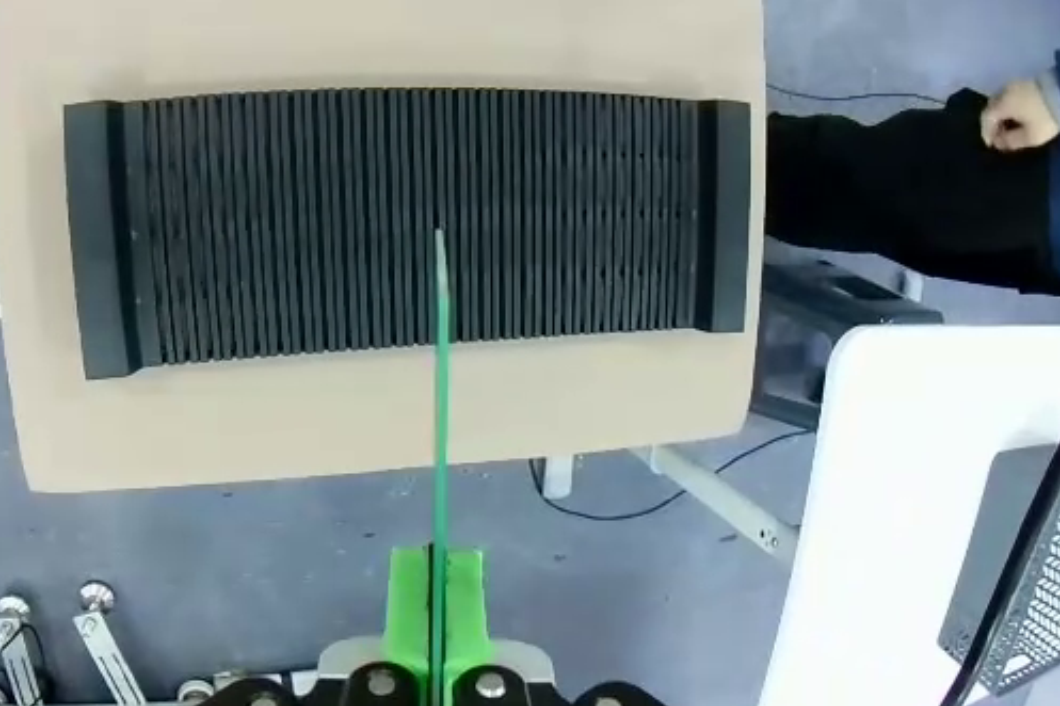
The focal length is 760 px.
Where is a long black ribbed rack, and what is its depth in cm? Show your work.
Pixel: (248, 222)
Edge pixels: (404, 90), (421, 344)
Span in the image = sqrt((421 - 404)^2 + (344 - 90)^2) = 255 px
Physical span: about 17.6 cm
Distance = focal length * physical span / span in the image = 760 * 17.6 / 255 = 52.5 cm
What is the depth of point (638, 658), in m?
1.895
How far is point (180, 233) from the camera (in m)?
0.478
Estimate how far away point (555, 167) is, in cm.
51.9
